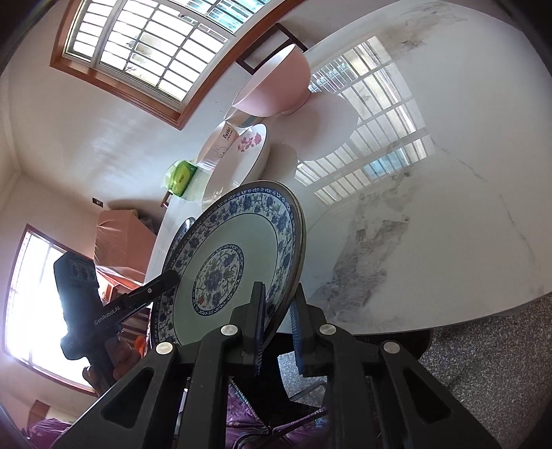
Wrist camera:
What's the depth of the spot at pixel 276,91 in this frame? 23.7 centimeters
What's the depth of the spot at pixel 138,335 in this frame? 219.3 centimeters
What's the depth of the spot at pixel 449,217 in this frame? 9.8 centimeters
